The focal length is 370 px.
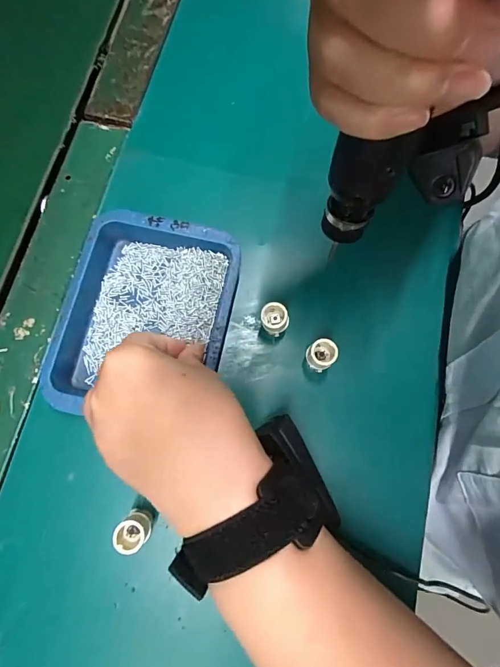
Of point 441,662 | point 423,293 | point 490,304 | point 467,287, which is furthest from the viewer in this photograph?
point 423,293

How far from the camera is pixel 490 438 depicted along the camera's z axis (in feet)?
0.664

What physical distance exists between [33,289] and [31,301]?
10 mm

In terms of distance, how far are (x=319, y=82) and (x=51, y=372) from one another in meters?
0.242

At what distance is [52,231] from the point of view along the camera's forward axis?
1.038ft

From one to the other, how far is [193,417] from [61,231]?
0.743ft

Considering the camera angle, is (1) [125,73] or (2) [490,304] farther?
(1) [125,73]

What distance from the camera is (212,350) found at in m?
0.270

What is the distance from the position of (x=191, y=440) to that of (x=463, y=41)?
180 millimetres

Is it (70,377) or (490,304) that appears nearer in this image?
(490,304)

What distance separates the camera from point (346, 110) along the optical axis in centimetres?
13.6

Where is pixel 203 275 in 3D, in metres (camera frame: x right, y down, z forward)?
(-0.037, -0.047, 0.296)

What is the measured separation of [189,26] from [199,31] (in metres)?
0.010

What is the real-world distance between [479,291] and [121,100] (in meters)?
0.345

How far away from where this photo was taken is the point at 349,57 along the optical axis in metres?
0.121

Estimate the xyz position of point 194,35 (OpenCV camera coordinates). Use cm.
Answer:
(-5.6, -30.1, 37.3)

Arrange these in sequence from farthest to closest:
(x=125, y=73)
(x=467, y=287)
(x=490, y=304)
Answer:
(x=125, y=73) > (x=467, y=287) > (x=490, y=304)

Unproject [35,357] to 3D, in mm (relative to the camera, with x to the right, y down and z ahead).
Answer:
(-167, 19, 286)

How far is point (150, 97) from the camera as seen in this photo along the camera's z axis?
34.9cm

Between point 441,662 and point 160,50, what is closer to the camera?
point 441,662

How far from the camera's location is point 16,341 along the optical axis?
0.290 m

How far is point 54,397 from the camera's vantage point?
0.259 m

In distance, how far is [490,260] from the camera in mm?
241
